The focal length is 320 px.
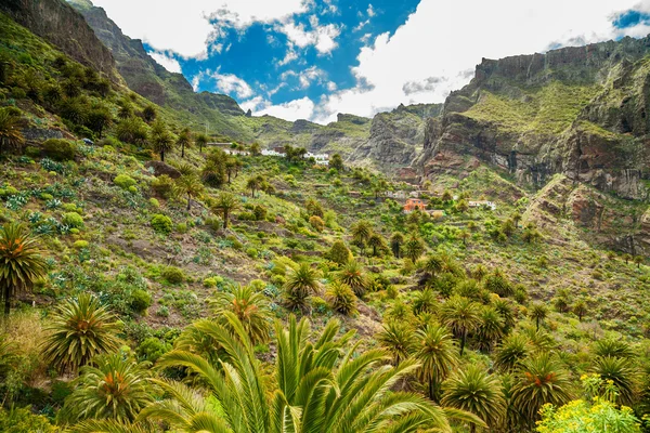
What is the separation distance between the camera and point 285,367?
899 cm

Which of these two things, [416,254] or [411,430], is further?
[416,254]

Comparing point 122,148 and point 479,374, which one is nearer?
point 479,374

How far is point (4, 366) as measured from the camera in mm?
12828

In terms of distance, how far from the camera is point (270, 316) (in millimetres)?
26734

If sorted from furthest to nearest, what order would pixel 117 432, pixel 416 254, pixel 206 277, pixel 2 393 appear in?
1. pixel 416 254
2. pixel 206 277
3. pixel 2 393
4. pixel 117 432

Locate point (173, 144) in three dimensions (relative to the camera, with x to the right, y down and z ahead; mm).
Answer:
(-30959, -14758, 64938)

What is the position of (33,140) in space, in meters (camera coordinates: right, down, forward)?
(-32.44, -8.49, 35.22)

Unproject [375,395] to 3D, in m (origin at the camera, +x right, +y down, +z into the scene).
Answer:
(1.35, 4.80, 8.49)

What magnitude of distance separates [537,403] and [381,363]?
11.9 meters

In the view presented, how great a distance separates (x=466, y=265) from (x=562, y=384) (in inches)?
2298

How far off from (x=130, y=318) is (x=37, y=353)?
7.59 metres

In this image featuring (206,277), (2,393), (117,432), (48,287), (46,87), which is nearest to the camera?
(117,432)

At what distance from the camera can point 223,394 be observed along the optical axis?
8234mm

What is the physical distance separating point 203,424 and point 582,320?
275 feet

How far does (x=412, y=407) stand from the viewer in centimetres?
779

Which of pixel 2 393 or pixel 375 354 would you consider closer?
pixel 375 354

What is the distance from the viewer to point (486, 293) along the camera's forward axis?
4991cm

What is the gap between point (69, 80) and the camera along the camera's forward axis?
2110 inches

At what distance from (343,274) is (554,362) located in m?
24.0

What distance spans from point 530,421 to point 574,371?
2459 cm

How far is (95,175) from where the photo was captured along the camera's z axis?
37.7 metres

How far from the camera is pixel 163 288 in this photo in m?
28.1
